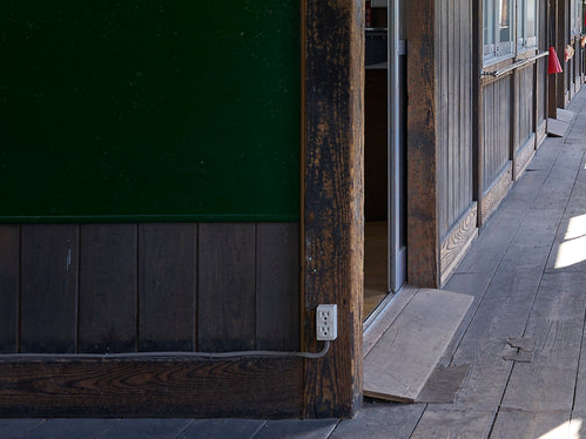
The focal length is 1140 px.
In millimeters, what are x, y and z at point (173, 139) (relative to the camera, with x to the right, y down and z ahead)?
(-318, -221, 3144)

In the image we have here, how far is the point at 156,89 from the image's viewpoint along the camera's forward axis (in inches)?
123

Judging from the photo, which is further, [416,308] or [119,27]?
[416,308]

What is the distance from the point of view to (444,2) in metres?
4.66

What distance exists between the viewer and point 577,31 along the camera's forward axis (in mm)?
16050

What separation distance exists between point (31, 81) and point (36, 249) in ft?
1.49

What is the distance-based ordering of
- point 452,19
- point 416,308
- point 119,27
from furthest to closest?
1. point 452,19
2. point 416,308
3. point 119,27

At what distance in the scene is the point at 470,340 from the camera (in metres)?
3.86

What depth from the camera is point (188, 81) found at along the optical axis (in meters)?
3.11

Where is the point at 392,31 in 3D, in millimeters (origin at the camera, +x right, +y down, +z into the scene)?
(381, -724, 4320)

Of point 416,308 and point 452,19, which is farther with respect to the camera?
point 452,19

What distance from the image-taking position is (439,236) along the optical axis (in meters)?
4.60

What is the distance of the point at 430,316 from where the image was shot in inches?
160

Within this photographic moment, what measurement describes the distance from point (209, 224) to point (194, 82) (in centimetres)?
39

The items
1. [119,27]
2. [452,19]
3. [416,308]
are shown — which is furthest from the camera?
[452,19]

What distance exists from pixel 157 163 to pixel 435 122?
1623 millimetres

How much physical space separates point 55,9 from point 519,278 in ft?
7.84

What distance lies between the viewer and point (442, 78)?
461cm

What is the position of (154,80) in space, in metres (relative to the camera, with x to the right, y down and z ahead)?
(-0.37, -0.38, 3.13)

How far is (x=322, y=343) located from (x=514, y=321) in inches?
46.6

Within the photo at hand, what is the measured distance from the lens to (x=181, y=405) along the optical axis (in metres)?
3.19

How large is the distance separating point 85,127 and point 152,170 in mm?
213
